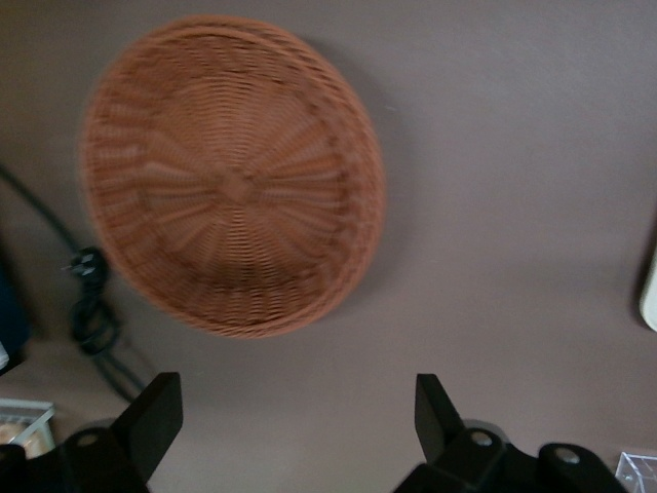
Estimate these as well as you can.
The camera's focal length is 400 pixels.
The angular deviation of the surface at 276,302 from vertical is 32°.
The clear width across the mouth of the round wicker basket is 0.275 m.
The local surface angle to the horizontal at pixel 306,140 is 3°.
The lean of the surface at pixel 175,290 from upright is 33°.
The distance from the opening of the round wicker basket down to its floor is 0.045 m.
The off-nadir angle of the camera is 20°.
